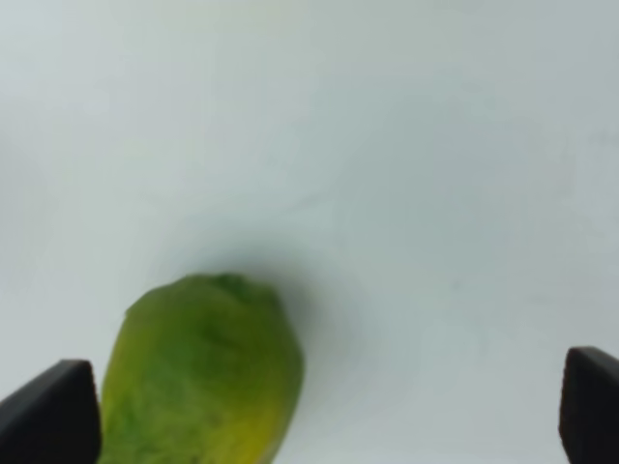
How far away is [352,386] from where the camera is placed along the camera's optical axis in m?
0.231

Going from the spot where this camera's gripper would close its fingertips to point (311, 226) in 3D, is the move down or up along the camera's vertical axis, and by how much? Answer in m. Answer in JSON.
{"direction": "up", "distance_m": 0.035}

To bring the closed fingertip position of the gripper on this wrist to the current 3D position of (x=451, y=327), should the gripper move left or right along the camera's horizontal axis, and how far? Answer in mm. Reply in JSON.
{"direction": "right", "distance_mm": 51}

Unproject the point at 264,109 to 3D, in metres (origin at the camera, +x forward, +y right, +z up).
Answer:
(0.215, -0.016, 0.047)

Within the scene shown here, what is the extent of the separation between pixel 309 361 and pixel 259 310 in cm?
4.8

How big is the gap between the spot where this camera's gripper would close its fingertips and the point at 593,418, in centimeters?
4.8

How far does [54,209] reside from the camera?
22.0 centimetres

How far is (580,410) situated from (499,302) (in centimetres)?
12.0

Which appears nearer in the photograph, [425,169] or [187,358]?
[187,358]

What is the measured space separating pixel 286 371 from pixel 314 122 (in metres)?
0.091

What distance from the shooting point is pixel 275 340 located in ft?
0.622

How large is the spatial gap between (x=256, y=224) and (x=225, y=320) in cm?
5.6

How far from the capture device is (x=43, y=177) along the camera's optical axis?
21.8 cm

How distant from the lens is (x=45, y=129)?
21.5 centimetres

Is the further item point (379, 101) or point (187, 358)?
point (379, 101)

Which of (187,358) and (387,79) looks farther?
(387,79)

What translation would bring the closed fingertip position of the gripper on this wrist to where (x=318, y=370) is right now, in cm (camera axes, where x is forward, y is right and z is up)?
(11.1, -0.1, -2.2)

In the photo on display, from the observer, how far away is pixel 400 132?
0.712ft

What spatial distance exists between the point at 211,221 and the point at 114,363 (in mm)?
69

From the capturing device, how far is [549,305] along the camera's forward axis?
226 mm

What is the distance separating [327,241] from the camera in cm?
22.3

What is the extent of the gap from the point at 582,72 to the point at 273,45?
0.370 ft

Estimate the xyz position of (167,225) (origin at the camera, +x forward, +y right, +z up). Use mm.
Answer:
(221, -54, 4)

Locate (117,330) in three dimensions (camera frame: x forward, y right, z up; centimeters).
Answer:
(22.7, -7.4, -3.6)

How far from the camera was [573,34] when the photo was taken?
212 millimetres
